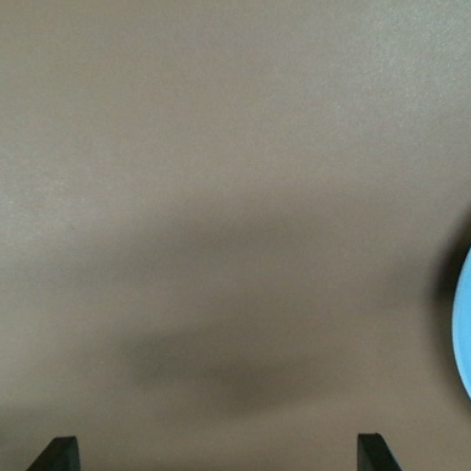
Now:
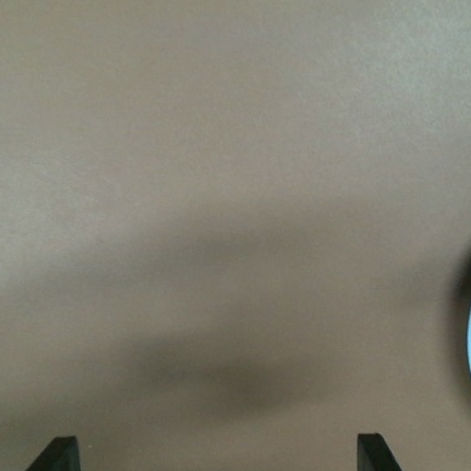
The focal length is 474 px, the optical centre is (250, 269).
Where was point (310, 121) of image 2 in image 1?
[287, 98]
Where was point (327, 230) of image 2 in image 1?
[306, 213]
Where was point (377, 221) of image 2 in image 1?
[358, 203]
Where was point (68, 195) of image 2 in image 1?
[37, 180]
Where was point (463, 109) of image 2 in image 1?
[446, 83]
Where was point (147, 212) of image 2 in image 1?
[119, 197]
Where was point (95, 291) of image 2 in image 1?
[68, 279]
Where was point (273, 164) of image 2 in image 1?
[249, 144]
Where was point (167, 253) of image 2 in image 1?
[141, 239]
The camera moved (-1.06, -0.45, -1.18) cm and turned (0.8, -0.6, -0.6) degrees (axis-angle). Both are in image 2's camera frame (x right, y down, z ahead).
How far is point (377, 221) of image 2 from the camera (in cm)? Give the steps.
Match in image 1: (358, 203)
Lens distortion: small
Corrected for the turn = (358, 203) rotated by (-0.8, 0.6, 0.6) degrees = (364, 211)
Parallax in x = 364 - 377 = -13 px
Pixels from centre = 364 - 250 = 114 px
Depth = (focal length * move right - pixels from centre * move ahead) / parallax = (474 * (-1.06) - 114 * (-1.18)) / (-13) = (-502.44 - (-134.52)) / (-13) = -367.92 / (-13) = 28.3 cm
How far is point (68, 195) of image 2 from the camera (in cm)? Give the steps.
Match in image 1: (37, 180)
Lens distortion: small
Corrected for the turn = (37, 180) rotated by (-0.8, 0.6, 0.6) degrees = (44, 185)
Parallax in x = 44 - 68 = -24 px
Pixels from centre = 44 - 250 = -206 px
Depth = (focal length * move right - pixels from centre * move ahead) / parallax = (474 * (-1.06) - (-206) * (-1.18)) / (-24) = (-502.44 - 243.08) / (-24) = -745.52 / (-24) = 31.1 cm
